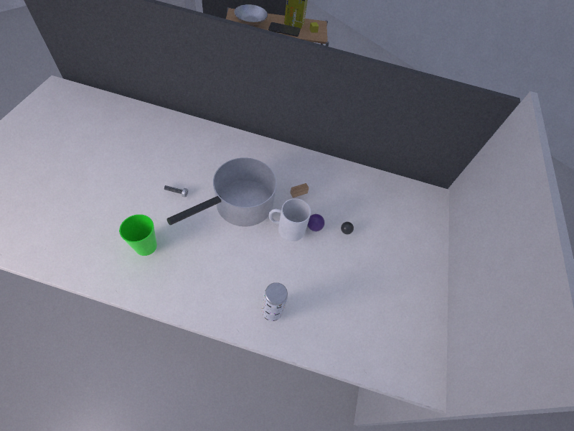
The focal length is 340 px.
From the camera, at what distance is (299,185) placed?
1.193 m

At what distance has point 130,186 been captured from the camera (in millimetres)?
1152

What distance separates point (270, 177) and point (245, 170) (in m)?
0.103

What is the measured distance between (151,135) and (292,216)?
0.630 meters

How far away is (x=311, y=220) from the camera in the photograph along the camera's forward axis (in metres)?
1.099

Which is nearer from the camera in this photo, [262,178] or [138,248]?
[138,248]

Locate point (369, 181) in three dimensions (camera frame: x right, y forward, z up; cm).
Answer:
(31.0, 128.2, 12.8)

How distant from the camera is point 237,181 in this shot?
1209mm

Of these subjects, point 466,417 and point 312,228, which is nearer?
point 466,417

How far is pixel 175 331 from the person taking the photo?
174.2 cm

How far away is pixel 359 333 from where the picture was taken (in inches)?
38.18

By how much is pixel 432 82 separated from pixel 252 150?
2.141ft

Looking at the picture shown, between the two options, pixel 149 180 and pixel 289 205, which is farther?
pixel 149 180

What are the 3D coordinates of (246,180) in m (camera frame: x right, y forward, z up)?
(-0.145, 1.215, 0.124)

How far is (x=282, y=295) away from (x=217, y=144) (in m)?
0.700

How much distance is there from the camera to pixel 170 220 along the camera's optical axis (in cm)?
93.5

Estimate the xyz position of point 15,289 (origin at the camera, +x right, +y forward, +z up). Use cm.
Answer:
(-140.8, 176.5, -38.5)

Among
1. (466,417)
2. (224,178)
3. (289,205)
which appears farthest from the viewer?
(224,178)

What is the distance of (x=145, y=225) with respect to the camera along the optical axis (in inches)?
39.58

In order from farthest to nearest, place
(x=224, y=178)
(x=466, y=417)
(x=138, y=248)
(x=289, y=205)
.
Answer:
(x=224, y=178)
(x=289, y=205)
(x=138, y=248)
(x=466, y=417)

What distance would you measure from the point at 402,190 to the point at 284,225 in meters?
0.513

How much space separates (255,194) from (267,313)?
0.440 m

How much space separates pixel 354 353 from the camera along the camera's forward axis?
93.8 centimetres
